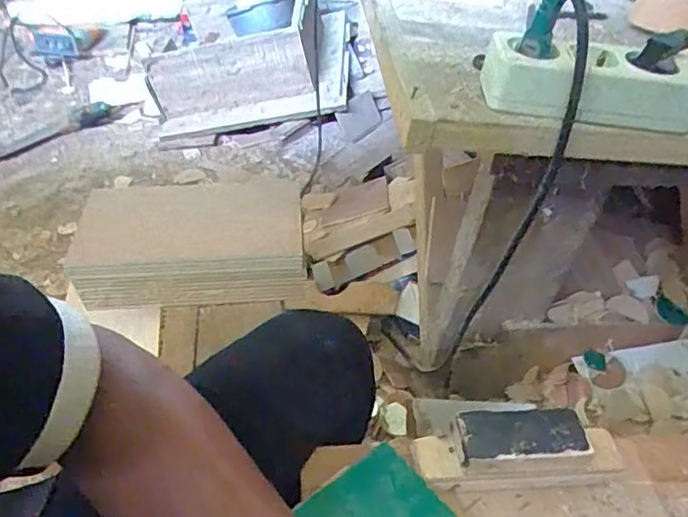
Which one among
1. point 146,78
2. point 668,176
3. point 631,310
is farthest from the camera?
point 146,78

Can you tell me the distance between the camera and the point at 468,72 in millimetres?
466

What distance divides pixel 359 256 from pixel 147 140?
79.6 cm

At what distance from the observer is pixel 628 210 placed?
36.63 inches

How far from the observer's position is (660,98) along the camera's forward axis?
41.3 cm

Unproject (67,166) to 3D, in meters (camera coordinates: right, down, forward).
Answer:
(-0.704, -0.234, 1.457)

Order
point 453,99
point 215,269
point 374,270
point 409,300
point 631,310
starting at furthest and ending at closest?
point 374,270, point 409,300, point 631,310, point 215,269, point 453,99

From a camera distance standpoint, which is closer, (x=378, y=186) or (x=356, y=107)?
(x=378, y=186)

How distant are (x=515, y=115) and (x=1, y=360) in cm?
35.2

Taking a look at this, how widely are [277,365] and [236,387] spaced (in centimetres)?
3.2

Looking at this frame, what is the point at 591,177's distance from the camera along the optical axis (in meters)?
0.53

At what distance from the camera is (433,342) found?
75.9 centimetres

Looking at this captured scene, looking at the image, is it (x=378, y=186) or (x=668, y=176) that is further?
(x=378, y=186)

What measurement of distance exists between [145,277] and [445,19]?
407 millimetres

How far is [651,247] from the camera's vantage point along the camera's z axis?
0.85 metres

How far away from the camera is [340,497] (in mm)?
344

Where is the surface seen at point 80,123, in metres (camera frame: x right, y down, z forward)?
(-0.803, -0.411, 1.747)

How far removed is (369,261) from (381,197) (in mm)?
238

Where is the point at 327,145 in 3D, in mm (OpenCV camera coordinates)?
(-41, -289, 1462)

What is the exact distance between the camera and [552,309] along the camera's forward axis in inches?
29.21

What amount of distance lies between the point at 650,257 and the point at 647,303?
0.09 metres

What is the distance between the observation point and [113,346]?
320mm

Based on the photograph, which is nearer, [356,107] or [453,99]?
[453,99]
